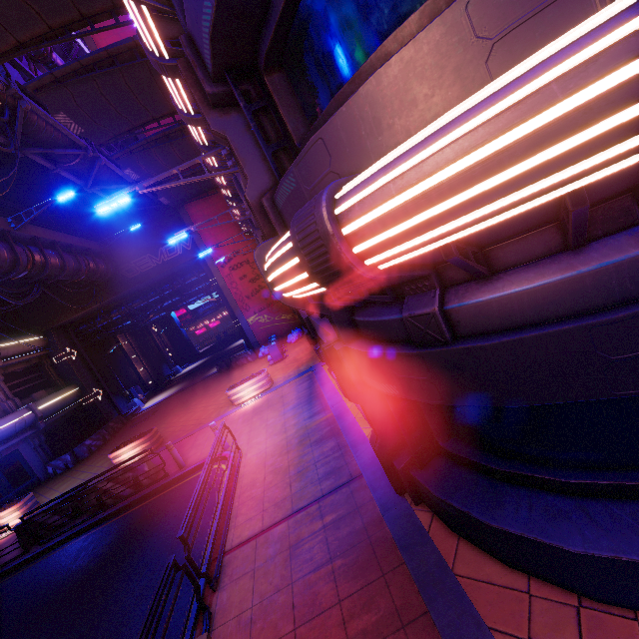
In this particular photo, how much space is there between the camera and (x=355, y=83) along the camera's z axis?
3.07m

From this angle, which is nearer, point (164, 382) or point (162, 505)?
point (162, 505)

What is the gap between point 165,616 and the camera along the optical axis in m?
5.91

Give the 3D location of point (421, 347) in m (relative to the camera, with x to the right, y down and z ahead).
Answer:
(1.08, 0.30, 3.38)

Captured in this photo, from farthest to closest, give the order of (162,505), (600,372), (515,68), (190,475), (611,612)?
(190,475) > (162,505) > (611,612) > (600,372) > (515,68)

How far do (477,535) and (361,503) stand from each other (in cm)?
231

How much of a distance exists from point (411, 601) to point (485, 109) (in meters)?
5.23

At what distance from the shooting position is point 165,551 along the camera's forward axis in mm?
7754

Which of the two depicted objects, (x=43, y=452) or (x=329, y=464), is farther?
(x=43, y=452)

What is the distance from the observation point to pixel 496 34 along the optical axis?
2.01 meters

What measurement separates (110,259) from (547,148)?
29.1 m

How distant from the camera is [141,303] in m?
28.9

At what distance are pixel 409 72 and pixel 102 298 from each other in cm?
2737

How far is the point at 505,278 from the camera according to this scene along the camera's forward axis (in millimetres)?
2762

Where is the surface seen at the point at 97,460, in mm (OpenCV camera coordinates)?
(-12950, 8236, 18625)

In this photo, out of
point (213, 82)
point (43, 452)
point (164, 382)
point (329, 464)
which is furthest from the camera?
point (164, 382)

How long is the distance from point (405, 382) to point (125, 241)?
27.4m

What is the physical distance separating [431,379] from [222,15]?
14.5 ft

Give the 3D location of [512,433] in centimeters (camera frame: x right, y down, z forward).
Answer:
(233, 138, 386)

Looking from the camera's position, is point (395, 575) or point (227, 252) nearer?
point (395, 575)

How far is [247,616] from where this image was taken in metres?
4.91

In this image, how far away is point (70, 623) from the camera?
274 inches

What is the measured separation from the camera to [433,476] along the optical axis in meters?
4.77
